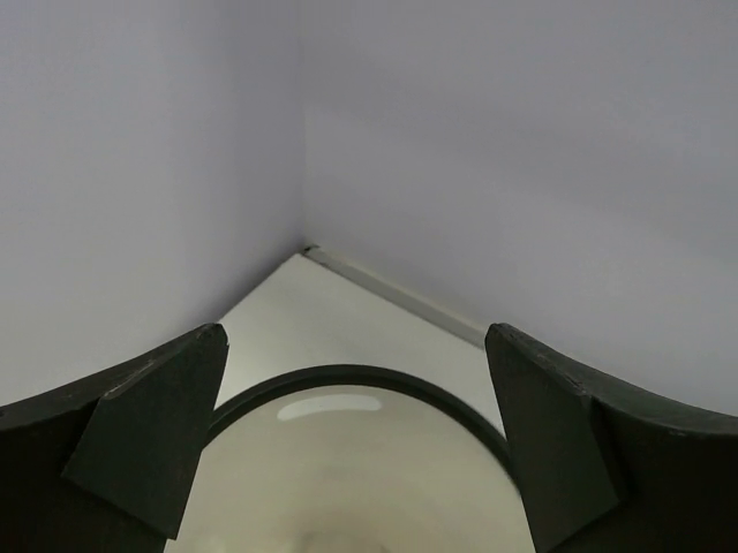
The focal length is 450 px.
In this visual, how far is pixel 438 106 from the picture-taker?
0.464m

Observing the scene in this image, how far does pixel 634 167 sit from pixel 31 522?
1.517 feet

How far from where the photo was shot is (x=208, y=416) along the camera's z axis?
0.136 metres

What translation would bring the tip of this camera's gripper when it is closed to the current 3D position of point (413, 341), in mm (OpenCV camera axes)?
(59, 59, 434)

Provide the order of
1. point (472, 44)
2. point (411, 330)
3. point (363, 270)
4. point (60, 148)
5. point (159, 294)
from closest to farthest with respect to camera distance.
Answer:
point (60, 148)
point (472, 44)
point (159, 294)
point (411, 330)
point (363, 270)

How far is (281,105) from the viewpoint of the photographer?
518 millimetres

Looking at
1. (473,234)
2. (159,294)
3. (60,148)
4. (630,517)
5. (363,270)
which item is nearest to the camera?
(630,517)

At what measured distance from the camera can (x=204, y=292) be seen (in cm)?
55.0

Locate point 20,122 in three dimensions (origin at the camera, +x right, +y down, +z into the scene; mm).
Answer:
(-236, -108, 299)

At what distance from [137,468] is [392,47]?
45.7cm

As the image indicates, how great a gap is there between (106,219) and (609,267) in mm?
488

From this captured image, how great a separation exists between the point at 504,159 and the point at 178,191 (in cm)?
33.0

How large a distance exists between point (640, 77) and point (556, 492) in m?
0.381

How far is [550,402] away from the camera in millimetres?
101

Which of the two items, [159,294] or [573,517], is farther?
[159,294]

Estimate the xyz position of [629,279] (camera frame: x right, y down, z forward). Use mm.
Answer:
(267, -4, 466)

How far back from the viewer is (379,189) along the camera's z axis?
570mm

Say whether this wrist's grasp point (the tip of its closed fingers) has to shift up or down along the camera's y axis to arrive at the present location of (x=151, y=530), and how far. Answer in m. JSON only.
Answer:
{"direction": "down", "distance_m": 0.040}

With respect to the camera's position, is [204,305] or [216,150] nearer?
[216,150]

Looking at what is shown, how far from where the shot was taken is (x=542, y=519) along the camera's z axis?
106mm

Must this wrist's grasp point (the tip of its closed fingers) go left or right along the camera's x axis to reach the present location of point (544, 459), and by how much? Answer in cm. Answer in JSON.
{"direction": "right", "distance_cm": 4.6}

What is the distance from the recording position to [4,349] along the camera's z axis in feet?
1.186

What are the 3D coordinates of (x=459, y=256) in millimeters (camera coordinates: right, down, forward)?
(110, -34, 567)

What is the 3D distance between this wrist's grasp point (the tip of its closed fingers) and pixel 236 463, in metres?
0.138

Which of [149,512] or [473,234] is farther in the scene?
[473,234]

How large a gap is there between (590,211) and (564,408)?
1.335 ft

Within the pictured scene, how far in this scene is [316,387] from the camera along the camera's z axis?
0.256 m
